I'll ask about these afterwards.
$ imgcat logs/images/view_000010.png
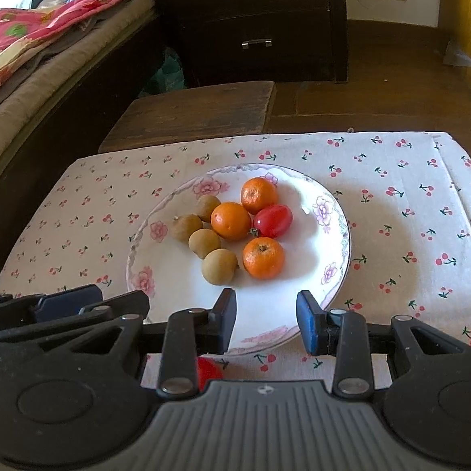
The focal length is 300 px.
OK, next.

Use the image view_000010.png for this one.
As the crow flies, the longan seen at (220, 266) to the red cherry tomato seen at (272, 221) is six centimetres.
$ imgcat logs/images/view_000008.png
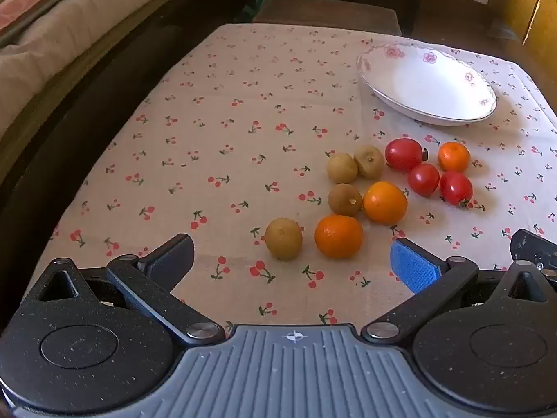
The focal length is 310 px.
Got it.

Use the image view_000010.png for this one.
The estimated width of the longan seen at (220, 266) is three centimetres.
